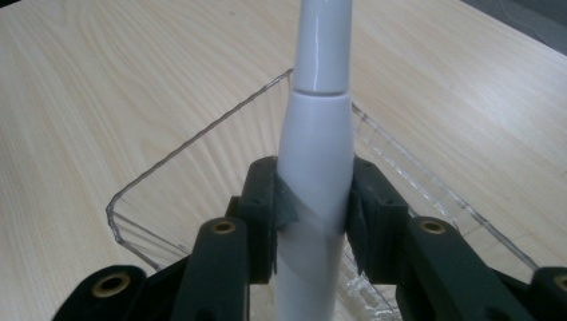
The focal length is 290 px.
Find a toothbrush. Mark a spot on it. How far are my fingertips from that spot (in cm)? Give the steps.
Where the fingertips would meet: pixel (305, 177), depth ~ 11.2 cm
Toothbrush: pixel (316, 157), depth ~ 8.3 cm
Forward = object depth - fingertip depth = 8.3 - 11.2 = -2.9 cm
Right of the fingertips ~ 0.1 cm
Down from the fingertips ~ -0.7 cm
Straight-line distance = sqrt(forward**2 + right**2 + down**2) = sqrt((-2.9)**2 + 0.1**2 + (-0.7)**2) = 3.0 cm
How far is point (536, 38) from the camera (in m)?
1.172
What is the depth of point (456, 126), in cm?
23.6
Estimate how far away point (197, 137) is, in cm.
21.2
